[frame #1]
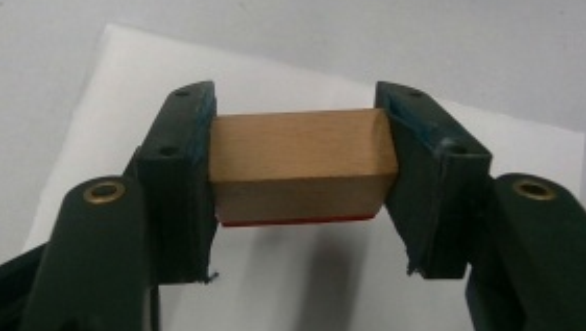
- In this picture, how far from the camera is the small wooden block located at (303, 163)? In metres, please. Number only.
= 0.085
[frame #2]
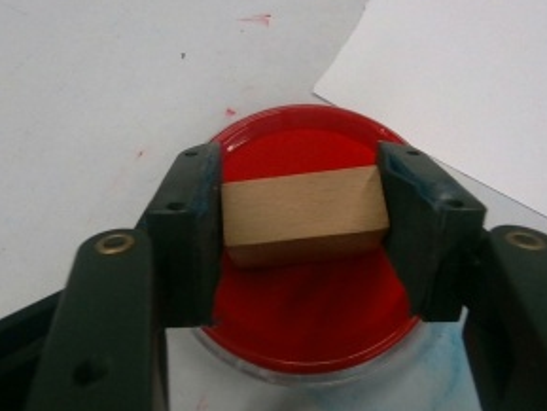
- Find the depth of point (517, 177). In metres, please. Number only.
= 0.129
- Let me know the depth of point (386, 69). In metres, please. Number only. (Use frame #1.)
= 0.143
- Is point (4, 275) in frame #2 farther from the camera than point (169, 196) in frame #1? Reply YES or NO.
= YES
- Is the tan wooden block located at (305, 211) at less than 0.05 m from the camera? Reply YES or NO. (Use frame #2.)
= NO
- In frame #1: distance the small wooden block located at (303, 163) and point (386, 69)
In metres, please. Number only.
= 0.071
